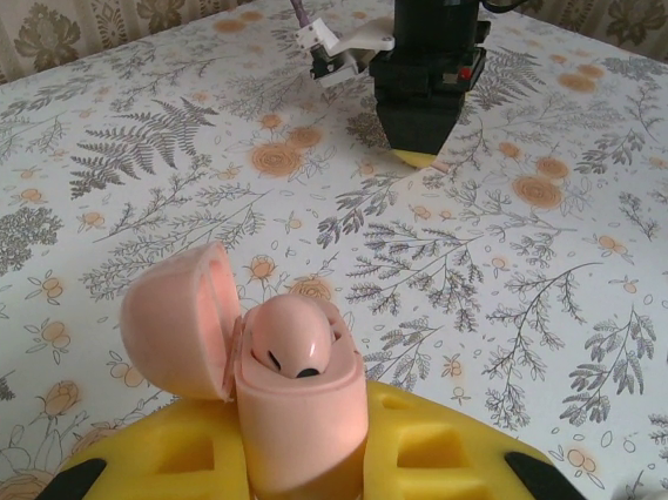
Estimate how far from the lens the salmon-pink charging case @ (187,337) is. about 6.3 cm
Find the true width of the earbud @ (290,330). about 1.2 cm
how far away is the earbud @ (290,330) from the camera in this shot about 6.7 cm
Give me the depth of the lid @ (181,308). about 6.4 cm
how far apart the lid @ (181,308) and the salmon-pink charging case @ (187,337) about 0.4 cm
